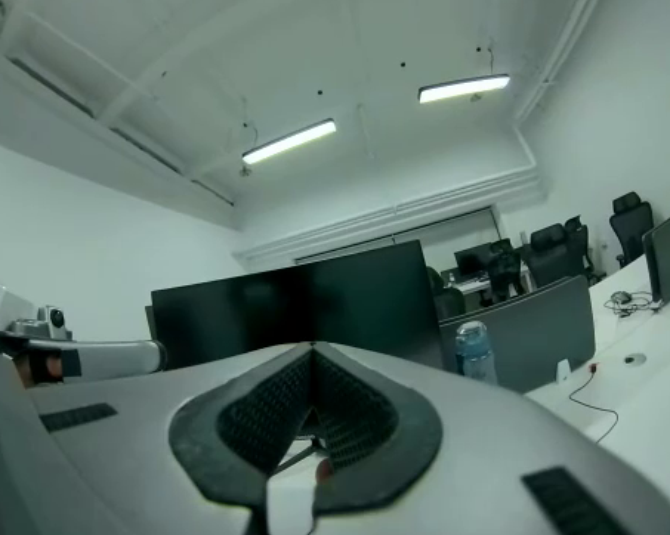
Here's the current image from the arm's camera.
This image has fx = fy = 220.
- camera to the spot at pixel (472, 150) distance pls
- Estimated at 299.9 centimeters.
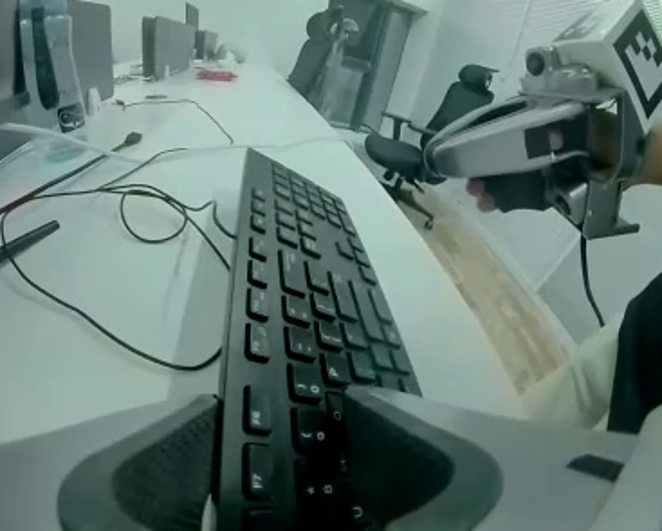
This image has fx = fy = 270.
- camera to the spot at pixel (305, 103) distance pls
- Estimated at 85.5 centimeters.
